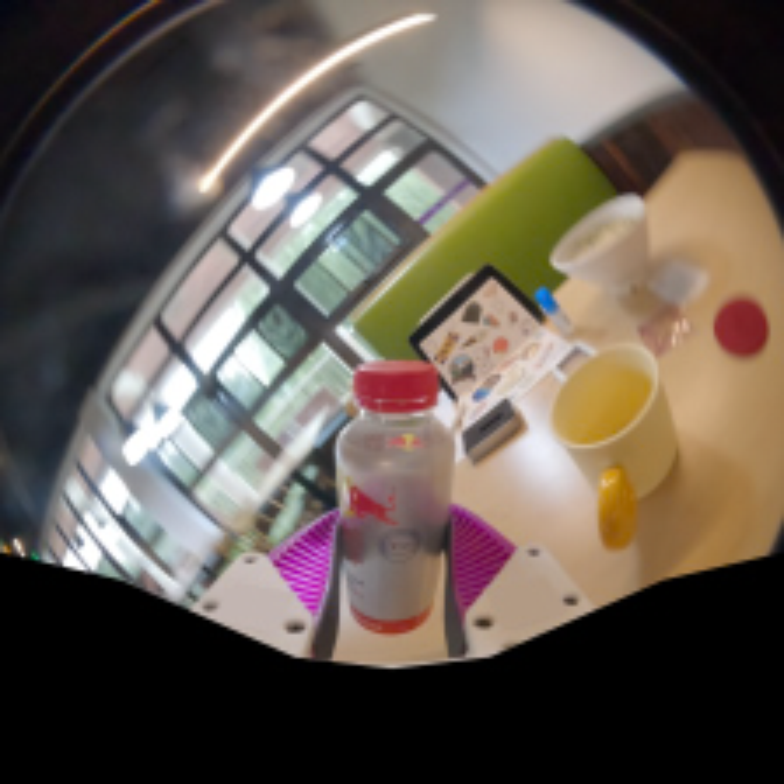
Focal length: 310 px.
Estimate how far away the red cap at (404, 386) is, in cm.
10.7
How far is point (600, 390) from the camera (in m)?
0.203
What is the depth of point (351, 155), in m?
2.494
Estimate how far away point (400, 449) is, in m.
0.099
